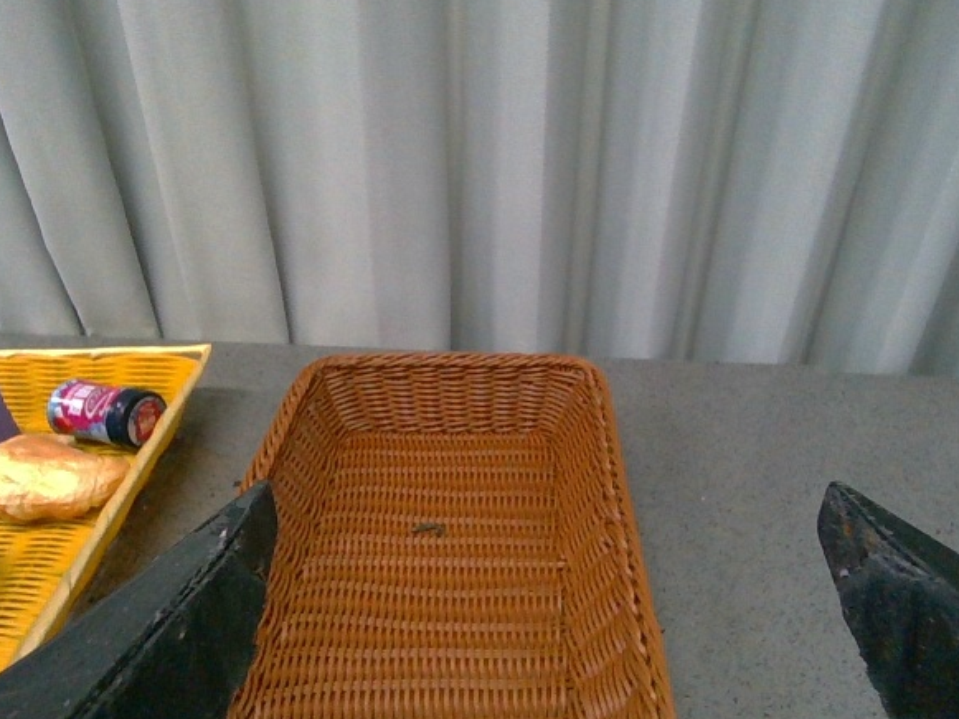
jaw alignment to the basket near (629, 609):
right by 6.8 centimetres and down by 21.4 centimetres
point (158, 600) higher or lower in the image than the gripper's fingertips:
lower
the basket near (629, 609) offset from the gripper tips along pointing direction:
14.9 centimetres
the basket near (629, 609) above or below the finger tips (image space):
below
